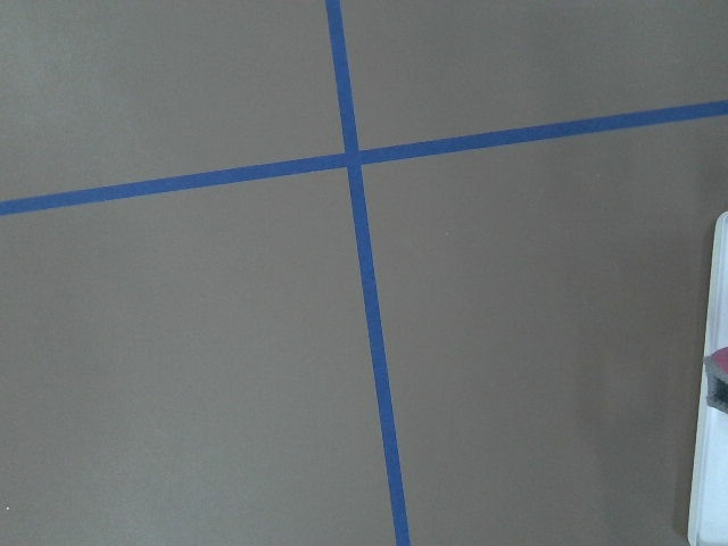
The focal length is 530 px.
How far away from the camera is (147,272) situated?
381 millimetres

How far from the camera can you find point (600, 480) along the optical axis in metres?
0.38

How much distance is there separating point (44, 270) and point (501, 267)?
0.33m

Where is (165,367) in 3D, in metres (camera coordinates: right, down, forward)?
(-0.144, 0.067, 0.384)

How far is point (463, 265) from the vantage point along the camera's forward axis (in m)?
0.37

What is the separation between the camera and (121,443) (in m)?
0.39

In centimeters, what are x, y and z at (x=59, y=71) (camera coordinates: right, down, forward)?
(-21.8, -14.7, 37.7)

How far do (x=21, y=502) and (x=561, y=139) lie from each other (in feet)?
1.55

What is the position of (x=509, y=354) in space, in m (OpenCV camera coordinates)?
(0.102, 0.056, 0.375)

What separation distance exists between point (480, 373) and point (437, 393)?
34 millimetres

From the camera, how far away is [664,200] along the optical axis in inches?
14.47

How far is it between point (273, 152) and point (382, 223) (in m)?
0.09

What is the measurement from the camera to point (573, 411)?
14.79 inches

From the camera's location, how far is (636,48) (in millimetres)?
363

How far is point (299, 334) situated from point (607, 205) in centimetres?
23.5

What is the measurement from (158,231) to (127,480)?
184 mm

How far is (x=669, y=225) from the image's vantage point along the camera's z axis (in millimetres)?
368

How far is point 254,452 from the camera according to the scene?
384mm
